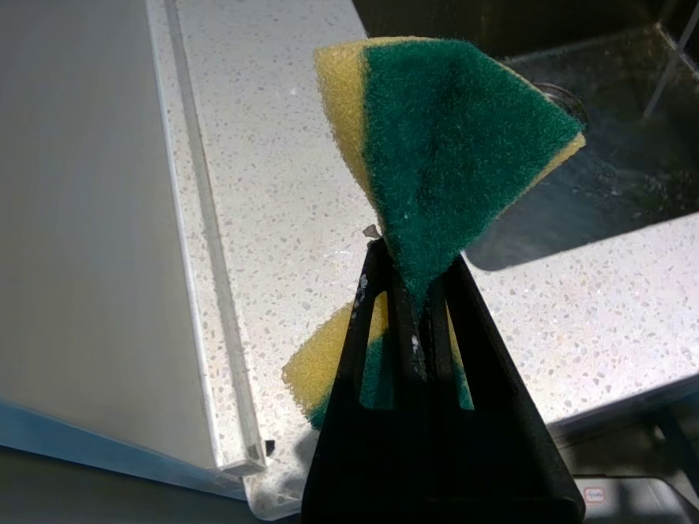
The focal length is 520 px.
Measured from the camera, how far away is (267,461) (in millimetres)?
285

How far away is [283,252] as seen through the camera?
0.35m

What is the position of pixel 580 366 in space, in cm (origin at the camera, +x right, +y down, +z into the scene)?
(13.7, 6.2, 29.9)

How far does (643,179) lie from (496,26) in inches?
10.64

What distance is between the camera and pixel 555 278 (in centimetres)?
32.9

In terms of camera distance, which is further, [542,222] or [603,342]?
[542,222]

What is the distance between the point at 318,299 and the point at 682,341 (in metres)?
0.23

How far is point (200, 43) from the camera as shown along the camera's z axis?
0.45 m

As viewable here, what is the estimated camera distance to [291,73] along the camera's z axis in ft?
1.43

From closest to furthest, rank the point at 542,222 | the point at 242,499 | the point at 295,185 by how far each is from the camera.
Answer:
the point at 242,499 < the point at 295,185 < the point at 542,222

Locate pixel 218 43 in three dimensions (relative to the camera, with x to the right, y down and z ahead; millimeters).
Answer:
(-113, -189, 451)

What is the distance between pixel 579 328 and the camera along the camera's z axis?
12.24 inches

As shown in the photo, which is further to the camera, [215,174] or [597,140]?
[597,140]

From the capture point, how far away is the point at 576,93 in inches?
26.79

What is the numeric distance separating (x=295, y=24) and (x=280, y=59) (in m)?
0.05

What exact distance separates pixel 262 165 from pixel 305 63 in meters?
0.12

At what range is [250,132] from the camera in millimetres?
402

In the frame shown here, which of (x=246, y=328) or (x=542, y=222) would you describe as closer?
(x=246, y=328)

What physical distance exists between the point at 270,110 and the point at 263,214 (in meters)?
0.10

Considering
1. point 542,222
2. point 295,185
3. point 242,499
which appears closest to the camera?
point 242,499

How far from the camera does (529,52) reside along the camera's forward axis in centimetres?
71.2

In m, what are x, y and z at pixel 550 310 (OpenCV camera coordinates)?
(0.127, 0.031, 0.318)

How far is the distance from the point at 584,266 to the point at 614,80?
478mm
